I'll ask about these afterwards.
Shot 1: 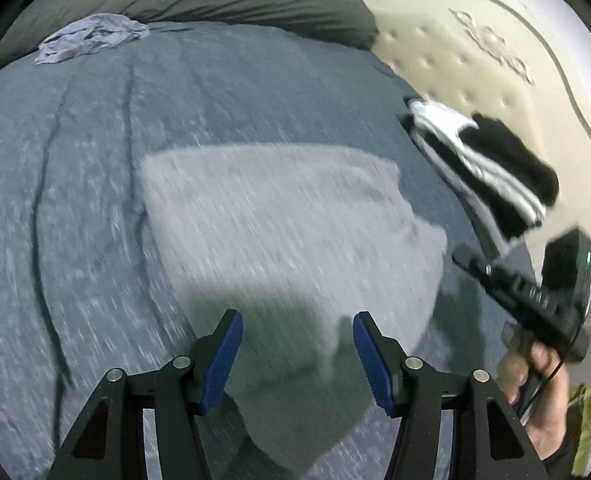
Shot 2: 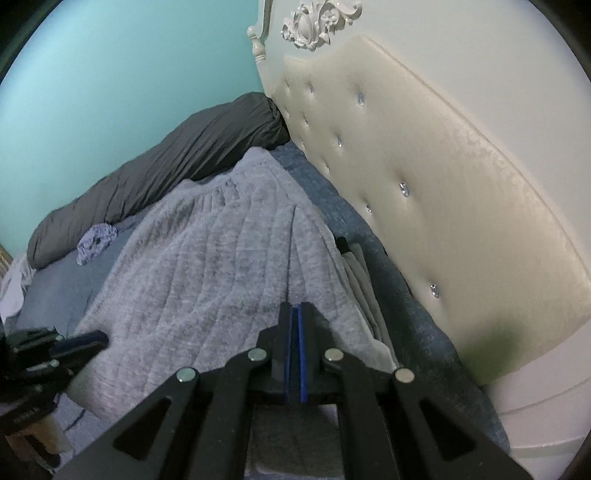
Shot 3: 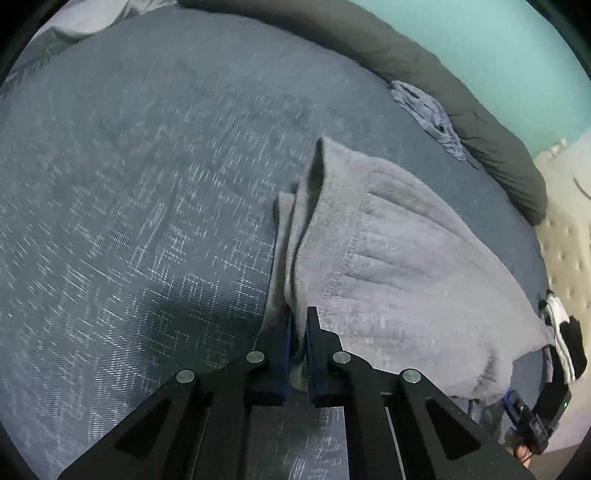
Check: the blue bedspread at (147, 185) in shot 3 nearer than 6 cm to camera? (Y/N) N
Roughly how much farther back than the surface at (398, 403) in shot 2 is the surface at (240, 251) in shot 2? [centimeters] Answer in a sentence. From the camera, the surface at (240, 251) in shot 2 is more distant than the surface at (398, 403) in shot 2 by 9.3 cm.
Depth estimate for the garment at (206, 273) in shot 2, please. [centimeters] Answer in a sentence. The depth of the garment at (206, 273) in shot 2 is 14.2 cm.
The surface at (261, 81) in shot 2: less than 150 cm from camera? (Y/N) Y
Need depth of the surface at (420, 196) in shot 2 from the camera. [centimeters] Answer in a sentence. The depth of the surface at (420, 196) in shot 2 is 22.3 cm.
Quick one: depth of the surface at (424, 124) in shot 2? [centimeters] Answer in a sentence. The surface at (424, 124) in shot 2 sits 16.5 cm from the camera.
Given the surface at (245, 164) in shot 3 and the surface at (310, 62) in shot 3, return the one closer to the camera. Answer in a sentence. From the camera's viewpoint, the closer of the surface at (245, 164) in shot 3 and the surface at (310, 62) in shot 3 is the surface at (245, 164) in shot 3.
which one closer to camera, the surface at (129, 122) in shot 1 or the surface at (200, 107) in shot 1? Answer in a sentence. Measured from the camera, the closer of the surface at (129, 122) in shot 1 and the surface at (200, 107) in shot 1 is the surface at (129, 122) in shot 1.
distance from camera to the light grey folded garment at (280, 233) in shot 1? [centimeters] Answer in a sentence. The light grey folded garment at (280, 233) in shot 1 has a depth from the camera of 18.2 cm.
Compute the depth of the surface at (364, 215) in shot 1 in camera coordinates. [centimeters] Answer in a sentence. Seen from the camera, the surface at (364, 215) in shot 1 lies at a depth of 22.3 cm.
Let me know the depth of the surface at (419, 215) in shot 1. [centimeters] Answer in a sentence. The z-distance from the camera to the surface at (419, 215) in shot 1 is 33.6 cm.
